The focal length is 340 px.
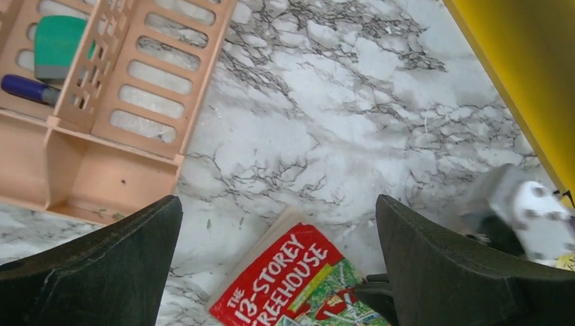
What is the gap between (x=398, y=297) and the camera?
0.119m

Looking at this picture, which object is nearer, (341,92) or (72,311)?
(72,311)

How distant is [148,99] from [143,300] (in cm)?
23.8

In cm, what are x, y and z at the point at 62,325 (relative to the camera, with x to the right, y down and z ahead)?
(-4.8, 3.5, 7.3)

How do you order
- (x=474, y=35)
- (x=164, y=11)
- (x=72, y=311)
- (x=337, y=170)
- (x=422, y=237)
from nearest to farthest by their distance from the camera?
(x=72, y=311), (x=422, y=237), (x=164, y=11), (x=337, y=170), (x=474, y=35)

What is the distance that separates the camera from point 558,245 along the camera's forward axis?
166 mm

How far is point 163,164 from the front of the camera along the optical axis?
0.309 metres

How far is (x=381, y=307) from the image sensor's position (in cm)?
28.9

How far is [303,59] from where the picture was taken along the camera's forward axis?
356 mm

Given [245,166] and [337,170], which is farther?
[337,170]

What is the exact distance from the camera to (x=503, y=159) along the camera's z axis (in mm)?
433

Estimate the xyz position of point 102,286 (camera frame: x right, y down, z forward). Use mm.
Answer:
(-48, 32, 88)

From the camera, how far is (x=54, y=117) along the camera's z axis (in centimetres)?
21.4

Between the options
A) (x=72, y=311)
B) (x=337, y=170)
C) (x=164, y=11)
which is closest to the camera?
(x=72, y=311)

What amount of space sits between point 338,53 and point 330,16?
0.136ft

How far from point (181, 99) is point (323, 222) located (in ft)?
0.620

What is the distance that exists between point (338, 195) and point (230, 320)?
0.536 ft

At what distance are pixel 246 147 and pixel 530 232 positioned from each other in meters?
0.242

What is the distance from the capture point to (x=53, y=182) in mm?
244

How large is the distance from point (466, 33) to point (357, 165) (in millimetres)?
224

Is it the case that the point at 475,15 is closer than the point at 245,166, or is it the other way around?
the point at 245,166

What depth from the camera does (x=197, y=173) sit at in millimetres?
324

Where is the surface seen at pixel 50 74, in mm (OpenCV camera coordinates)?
(-187, -70, 267)
